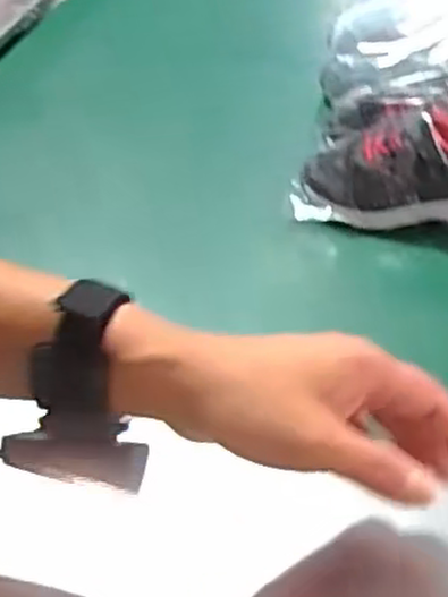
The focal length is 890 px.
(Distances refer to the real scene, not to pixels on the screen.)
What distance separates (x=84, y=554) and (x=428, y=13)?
610 millimetres

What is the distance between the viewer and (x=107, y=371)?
40.1 cm

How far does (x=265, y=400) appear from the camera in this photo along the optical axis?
38.4 centimetres

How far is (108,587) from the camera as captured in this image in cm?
48.7

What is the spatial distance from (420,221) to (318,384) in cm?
38.1

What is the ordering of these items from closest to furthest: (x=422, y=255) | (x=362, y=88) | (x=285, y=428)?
(x=285, y=428) → (x=422, y=255) → (x=362, y=88)

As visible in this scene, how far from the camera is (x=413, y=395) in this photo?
424 mm

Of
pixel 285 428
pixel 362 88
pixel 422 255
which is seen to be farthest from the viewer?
pixel 362 88

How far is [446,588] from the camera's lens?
1.562 ft

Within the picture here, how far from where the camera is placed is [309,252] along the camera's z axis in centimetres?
74.3

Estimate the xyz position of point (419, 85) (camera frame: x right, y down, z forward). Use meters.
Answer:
(0.171, -0.187, 0.777)

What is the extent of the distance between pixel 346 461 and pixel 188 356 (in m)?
0.08

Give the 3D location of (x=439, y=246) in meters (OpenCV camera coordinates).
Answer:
(0.176, -0.043, 0.727)

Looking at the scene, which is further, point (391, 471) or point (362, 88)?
point (362, 88)

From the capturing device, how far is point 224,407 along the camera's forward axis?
391mm

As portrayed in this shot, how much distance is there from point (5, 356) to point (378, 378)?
17.1 cm

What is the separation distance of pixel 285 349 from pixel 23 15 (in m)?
0.77

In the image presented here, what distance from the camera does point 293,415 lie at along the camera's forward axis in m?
0.38

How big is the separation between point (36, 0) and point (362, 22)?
16.14 inches

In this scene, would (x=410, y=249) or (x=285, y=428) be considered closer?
(x=285, y=428)

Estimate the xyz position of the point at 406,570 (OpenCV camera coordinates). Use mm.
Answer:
(109, 162, 537)

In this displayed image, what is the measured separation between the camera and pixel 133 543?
0.51 meters

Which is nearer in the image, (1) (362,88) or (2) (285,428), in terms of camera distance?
(2) (285,428)
